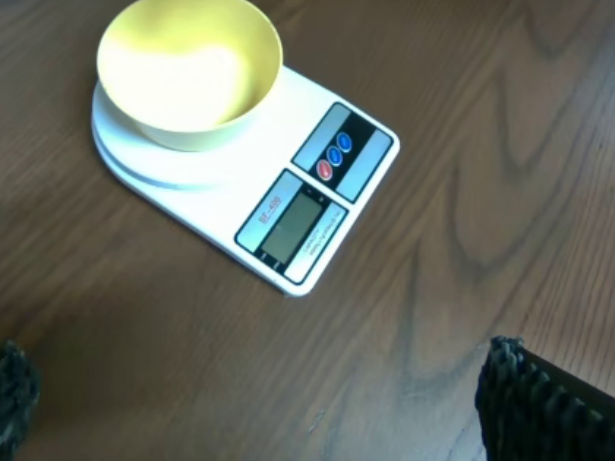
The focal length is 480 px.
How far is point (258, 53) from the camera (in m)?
0.339
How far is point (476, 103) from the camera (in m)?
0.407
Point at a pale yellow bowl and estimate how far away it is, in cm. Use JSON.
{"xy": [189, 54], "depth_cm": 35.8}
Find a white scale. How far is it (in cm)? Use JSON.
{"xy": [270, 193], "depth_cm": 33.8}
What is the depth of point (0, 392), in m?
0.087
